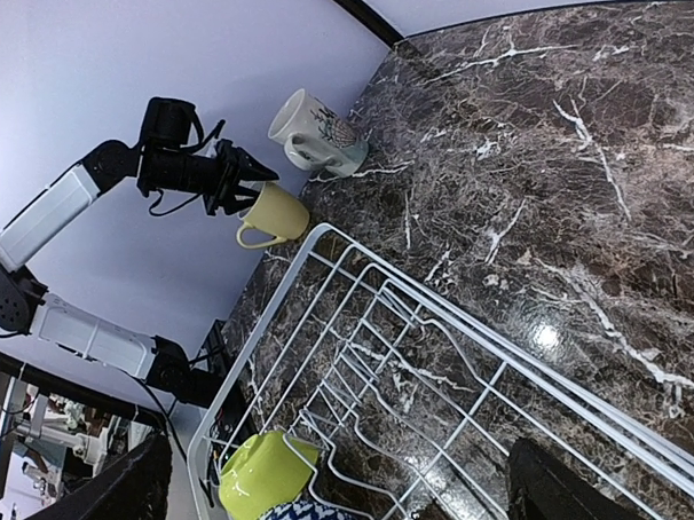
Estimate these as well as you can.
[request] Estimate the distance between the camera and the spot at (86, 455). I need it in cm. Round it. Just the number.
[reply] 107
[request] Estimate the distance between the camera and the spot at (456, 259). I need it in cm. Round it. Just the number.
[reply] 37
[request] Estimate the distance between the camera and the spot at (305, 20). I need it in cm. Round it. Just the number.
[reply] 69
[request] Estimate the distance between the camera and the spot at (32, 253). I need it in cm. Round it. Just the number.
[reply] 41
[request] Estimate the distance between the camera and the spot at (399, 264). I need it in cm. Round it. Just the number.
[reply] 44
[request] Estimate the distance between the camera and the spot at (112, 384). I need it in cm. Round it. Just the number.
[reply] 74
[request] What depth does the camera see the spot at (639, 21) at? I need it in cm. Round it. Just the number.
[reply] 29
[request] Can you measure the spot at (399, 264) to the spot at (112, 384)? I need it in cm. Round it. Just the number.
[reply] 70
